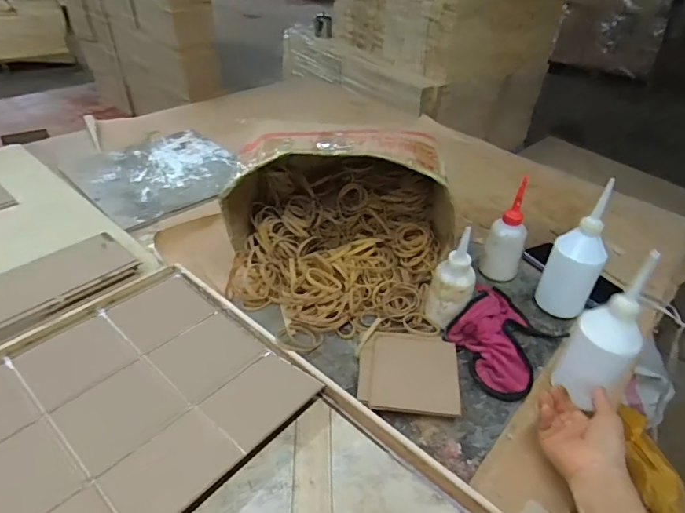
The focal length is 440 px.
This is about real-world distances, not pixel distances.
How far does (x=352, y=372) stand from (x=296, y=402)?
0.09m

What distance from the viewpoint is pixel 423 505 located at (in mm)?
435

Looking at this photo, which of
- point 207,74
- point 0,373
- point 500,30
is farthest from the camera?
point 500,30

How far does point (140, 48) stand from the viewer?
4.506 ft

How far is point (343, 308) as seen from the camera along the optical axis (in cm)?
60.3

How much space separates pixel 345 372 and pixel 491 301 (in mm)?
220

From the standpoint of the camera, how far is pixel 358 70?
213.8 centimetres

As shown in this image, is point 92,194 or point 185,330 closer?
point 185,330

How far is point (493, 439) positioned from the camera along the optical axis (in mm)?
480

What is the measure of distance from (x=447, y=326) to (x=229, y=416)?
0.29 m

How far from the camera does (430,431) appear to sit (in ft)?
1.61

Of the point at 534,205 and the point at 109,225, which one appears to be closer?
the point at 109,225

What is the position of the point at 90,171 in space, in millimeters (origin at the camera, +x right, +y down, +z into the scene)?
(-505, -173, 942)

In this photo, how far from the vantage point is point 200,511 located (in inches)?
17.08

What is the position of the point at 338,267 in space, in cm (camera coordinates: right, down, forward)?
(-0.3, 1.7, 64.8)

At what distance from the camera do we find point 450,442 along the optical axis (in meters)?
0.48

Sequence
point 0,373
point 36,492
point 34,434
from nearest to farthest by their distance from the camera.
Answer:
point 36,492 < point 34,434 < point 0,373

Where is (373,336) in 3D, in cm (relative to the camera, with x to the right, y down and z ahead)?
(4.2, 10.4, 57.3)

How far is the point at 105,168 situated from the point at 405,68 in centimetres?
132.5

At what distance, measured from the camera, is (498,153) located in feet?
3.48

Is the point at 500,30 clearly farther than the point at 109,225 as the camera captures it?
Yes

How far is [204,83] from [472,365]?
1094 mm

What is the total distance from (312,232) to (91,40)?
1332mm
